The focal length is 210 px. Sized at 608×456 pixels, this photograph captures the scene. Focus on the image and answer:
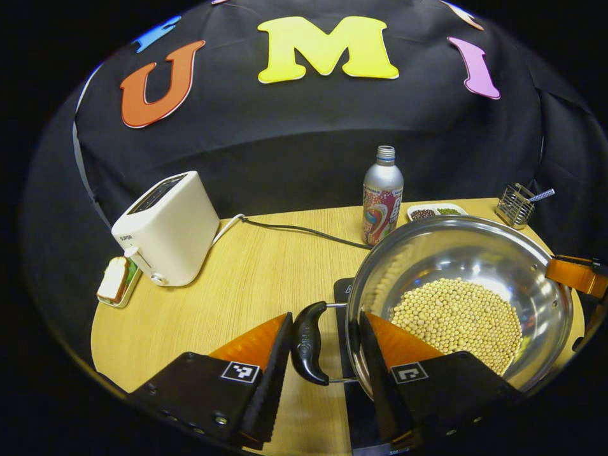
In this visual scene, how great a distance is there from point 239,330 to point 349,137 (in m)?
0.514

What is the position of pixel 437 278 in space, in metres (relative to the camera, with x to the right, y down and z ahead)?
(0.155, 0.068, 0.196)

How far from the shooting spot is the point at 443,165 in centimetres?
45.5

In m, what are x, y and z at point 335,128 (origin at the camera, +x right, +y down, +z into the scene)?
(0.069, -0.278, 0.444)

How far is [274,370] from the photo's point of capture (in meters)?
0.078

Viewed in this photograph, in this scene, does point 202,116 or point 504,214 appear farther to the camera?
point 202,116

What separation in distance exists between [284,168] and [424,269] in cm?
42.7

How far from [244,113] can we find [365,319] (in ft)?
1.701

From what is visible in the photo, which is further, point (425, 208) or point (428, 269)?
point (425, 208)

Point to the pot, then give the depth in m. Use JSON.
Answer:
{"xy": [500, 253], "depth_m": 0.160}

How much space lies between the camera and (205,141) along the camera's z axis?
0.440 metres

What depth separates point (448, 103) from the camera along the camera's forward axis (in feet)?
1.109

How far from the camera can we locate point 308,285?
29.4cm

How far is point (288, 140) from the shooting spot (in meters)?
0.462

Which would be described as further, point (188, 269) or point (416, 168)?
point (416, 168)

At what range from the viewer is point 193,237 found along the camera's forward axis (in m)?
0.341

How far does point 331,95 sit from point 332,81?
0.140 ft

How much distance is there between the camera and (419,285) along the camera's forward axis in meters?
0.196
